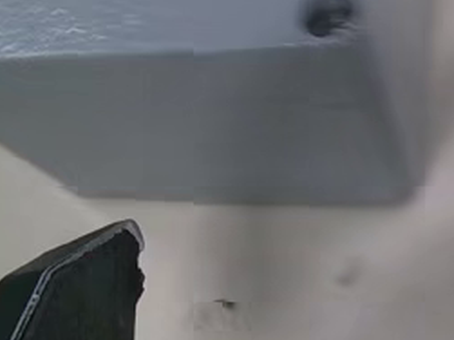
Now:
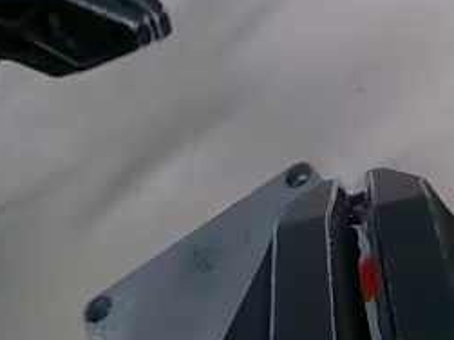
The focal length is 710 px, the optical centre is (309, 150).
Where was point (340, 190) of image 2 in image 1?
on the gripper
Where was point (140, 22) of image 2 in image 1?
moved
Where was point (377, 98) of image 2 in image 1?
out of view
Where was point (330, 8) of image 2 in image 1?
out of view
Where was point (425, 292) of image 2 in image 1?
on the gripper
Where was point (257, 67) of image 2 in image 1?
out of view
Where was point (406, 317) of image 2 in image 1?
on the gripper
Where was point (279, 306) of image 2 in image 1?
on the gripper
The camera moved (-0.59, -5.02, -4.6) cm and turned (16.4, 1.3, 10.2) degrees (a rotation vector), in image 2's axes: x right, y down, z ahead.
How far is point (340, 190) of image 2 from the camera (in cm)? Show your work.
In image 1: it moves with the camera, so can't triangulate
Depth ≈ 9.2 cm
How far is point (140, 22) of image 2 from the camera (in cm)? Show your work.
In image 1: it moved, so can't triangulate
Depth ≈ 12.0 cm
